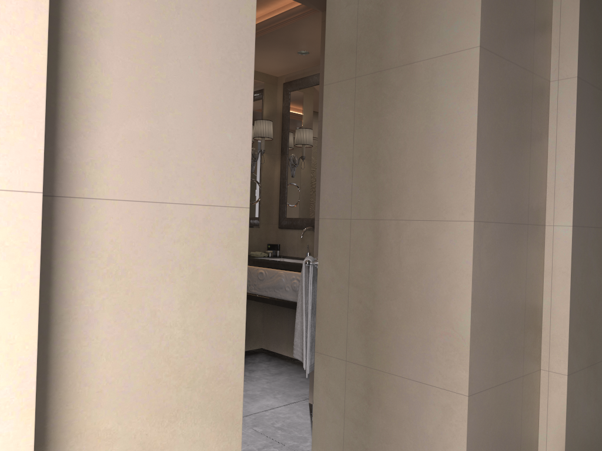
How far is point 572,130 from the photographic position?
222 cm

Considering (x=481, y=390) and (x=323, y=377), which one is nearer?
(x=481, y=390)

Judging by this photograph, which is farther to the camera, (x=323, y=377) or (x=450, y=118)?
(x=323, y=377)

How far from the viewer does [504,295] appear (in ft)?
6.71

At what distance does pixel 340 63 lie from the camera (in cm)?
240

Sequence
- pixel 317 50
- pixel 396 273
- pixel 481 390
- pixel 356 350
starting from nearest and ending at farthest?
pixel 481 390 < pixel 396 273 < pixel 356 350 < pixel 317 50

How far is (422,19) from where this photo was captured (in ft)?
6.79

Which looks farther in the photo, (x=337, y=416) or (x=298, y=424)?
(x=298, y=424)

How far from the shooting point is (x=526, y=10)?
2123 millimetres

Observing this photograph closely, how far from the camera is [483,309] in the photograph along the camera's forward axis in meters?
1.94

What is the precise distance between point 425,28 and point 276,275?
2.32 m

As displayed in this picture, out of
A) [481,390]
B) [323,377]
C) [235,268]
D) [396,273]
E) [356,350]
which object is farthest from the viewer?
[323,377]

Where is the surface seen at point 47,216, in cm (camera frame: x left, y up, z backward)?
(44, 1, -91)

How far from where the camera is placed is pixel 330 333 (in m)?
2.40

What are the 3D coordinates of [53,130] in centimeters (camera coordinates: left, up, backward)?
(44, 17, -92)

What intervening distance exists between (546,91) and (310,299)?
4.91 ft

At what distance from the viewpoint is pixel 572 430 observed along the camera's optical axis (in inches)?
88.7

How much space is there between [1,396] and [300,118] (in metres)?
3.97

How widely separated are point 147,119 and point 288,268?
2.82 metres

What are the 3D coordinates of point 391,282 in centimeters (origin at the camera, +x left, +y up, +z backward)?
(-37, -23, -215)

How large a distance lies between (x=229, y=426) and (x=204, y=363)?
17 cm

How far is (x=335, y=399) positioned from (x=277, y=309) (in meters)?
2.27

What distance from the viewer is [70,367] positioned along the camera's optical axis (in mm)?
945
